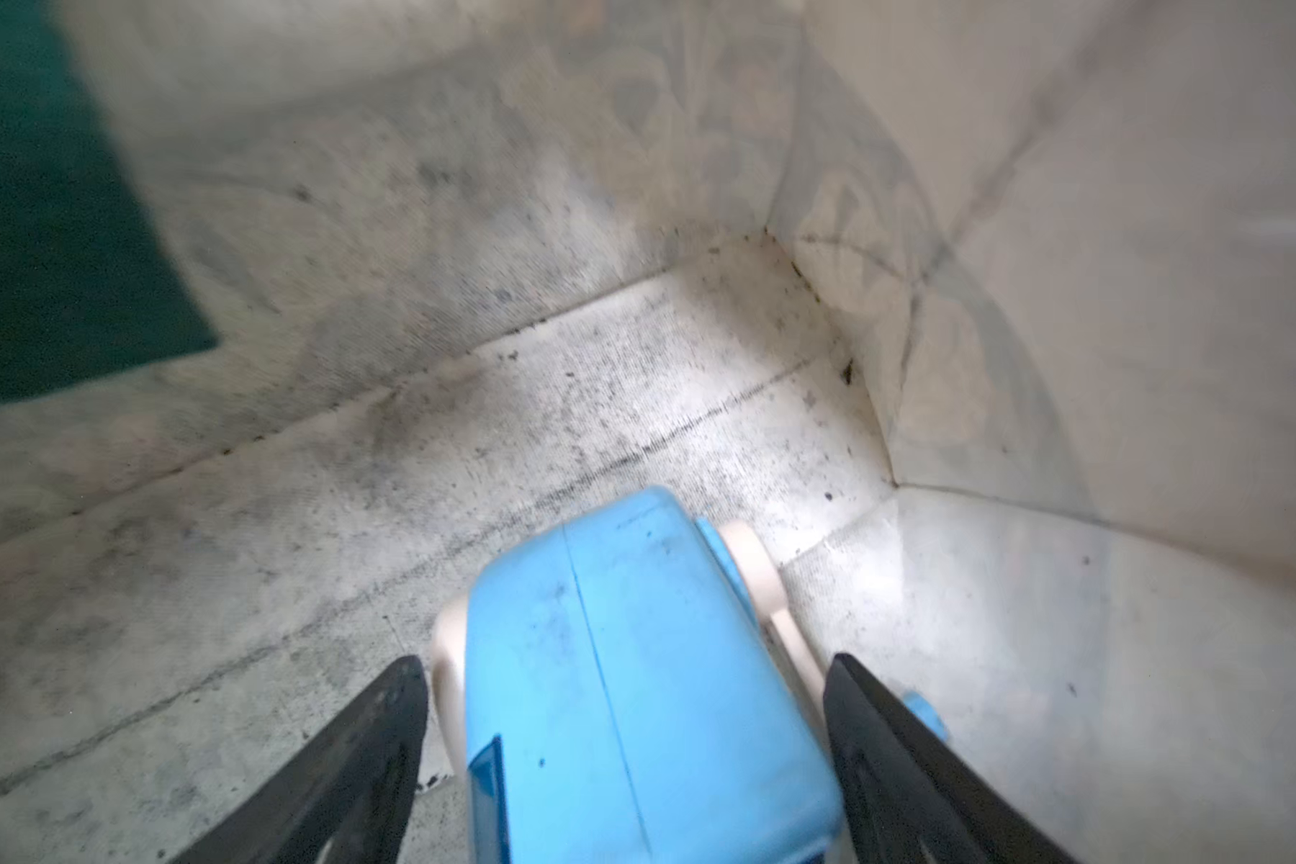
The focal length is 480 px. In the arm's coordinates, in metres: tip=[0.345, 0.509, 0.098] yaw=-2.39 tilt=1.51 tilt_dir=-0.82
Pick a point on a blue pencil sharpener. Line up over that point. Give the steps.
Blue pencil sharpener: pixel (636, 673)
Spot straight below the gripper: (632, 699)
Offset right in the picture ≈ 0.001 m
Offset up in the picture ≈ 0.001 m
Picture right, in the arm's axes = (cos(yaw), sin(yaw)) = (cos(-2.39), sin(-2.39)) = (-0.731, -0.683)
Picture up, in the arm's axes = (-sin(yaw), cos(yaw)) = (0.683, -0.731)
Move = offset right × picture right + offset up × picture up = 0.001 × (-0.731, -0.683) + 0.001 × (0.683, -0.731) = (0.000, -0.001) m
New position = tip + move = (0.345, 0.509) + (0.000, -0.001) = (0.345, 0.508) m
Distance to move = √(0.000² + (-0.001)²) = 0.001 m
Lined up to begin with (within 0.02 m)? 0.001 < 0.02, so yes
